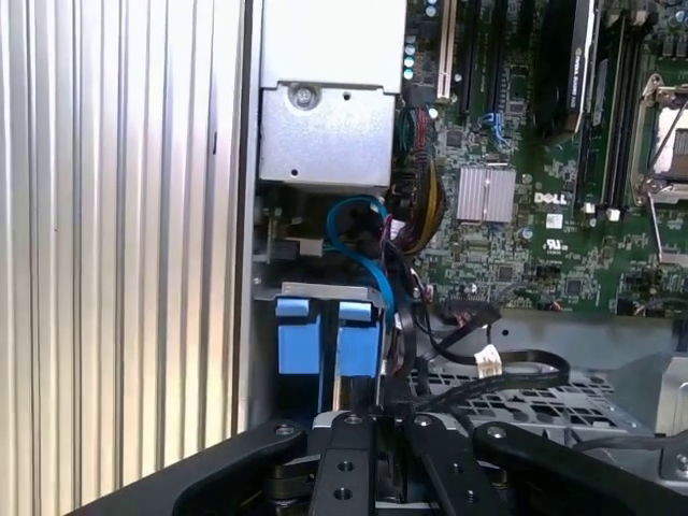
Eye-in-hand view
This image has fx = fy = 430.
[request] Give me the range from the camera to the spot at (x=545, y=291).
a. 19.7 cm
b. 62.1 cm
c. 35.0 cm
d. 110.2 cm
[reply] c.
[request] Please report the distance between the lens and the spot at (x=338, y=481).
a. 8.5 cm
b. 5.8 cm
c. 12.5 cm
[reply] a.
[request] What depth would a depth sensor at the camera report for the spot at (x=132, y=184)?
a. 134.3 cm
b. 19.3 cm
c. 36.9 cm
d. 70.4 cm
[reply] c.
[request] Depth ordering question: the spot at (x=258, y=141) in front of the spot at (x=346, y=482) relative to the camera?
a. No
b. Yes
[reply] a.
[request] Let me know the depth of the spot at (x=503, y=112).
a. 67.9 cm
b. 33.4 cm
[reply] b.
